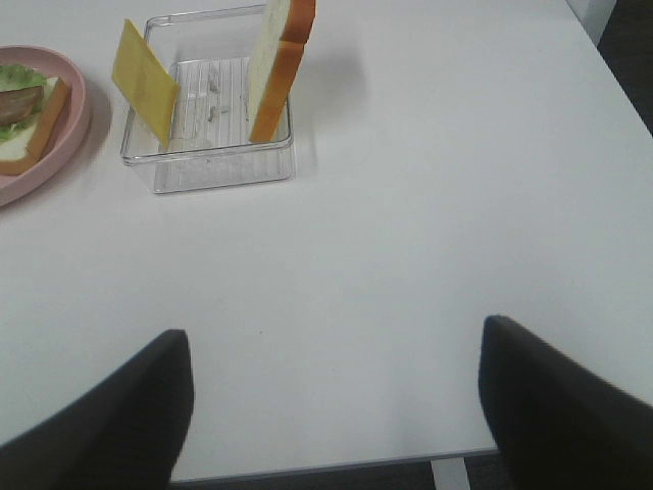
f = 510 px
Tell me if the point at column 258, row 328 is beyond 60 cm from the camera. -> no
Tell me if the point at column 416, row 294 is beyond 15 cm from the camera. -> yes
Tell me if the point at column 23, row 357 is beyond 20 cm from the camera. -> yes
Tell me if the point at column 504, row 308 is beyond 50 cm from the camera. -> no
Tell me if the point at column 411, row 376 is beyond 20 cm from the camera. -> yes
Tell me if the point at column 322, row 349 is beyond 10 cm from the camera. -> yes
